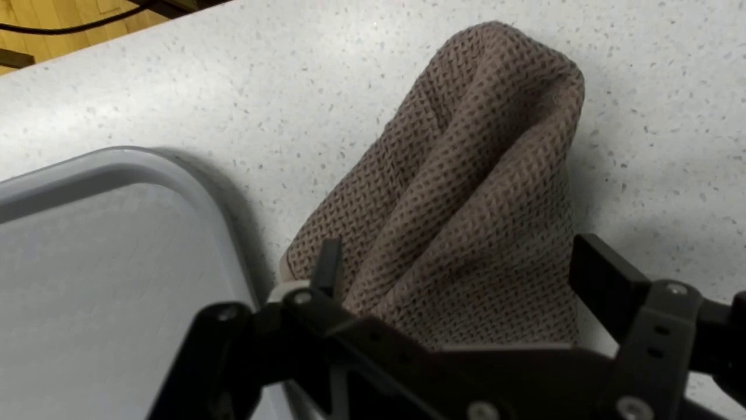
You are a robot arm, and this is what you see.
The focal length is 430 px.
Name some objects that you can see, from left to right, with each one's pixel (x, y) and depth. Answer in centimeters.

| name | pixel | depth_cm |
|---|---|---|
| gray plastic tray | [108, 257] | 24.7 |
| brown cloth | [454, 226] | 18.0 |

